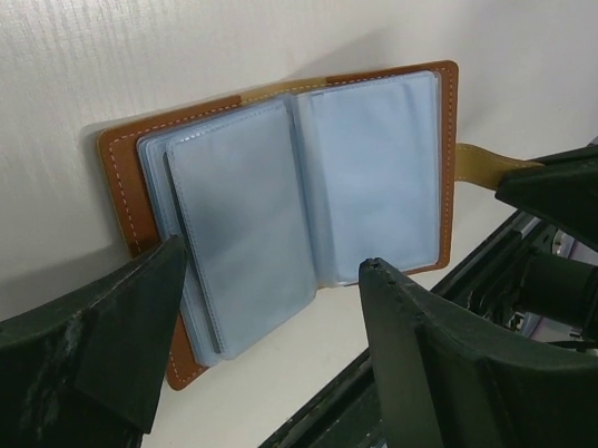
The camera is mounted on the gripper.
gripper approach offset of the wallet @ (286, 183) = 41 millimeters
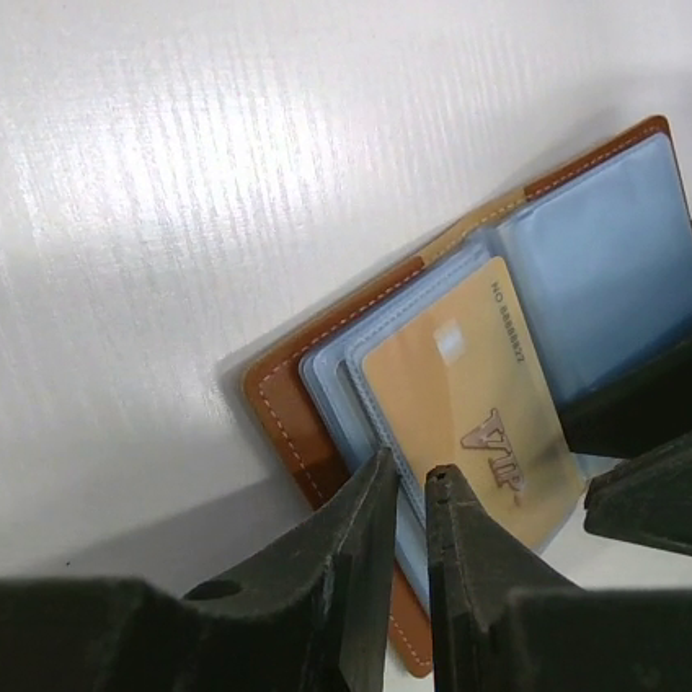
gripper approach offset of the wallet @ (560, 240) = 70 millimeters
